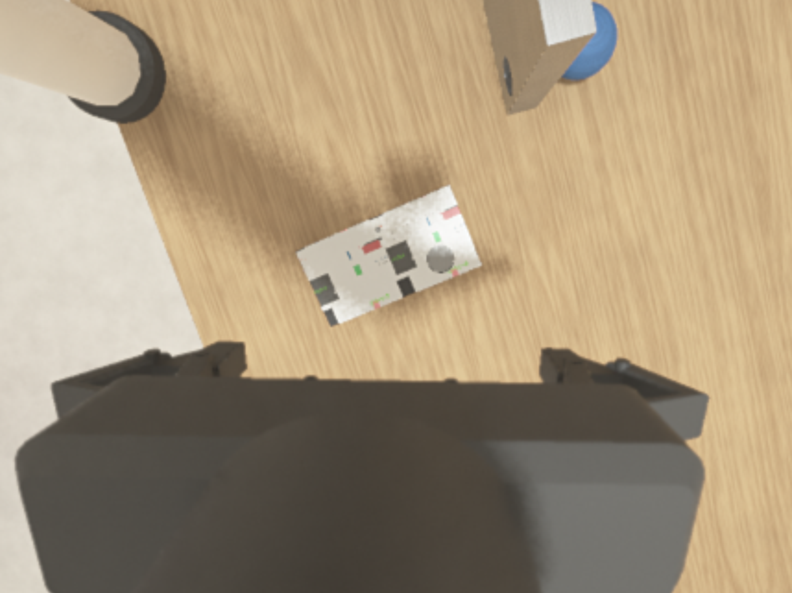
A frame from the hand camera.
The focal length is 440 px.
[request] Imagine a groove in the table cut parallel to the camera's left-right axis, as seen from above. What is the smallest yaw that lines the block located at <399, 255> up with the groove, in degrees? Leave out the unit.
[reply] 23
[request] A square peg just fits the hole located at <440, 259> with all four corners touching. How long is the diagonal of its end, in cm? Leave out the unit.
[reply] 2.6
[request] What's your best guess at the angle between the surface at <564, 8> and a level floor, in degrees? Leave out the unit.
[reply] 0
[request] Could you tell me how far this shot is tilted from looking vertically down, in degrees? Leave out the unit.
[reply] 11
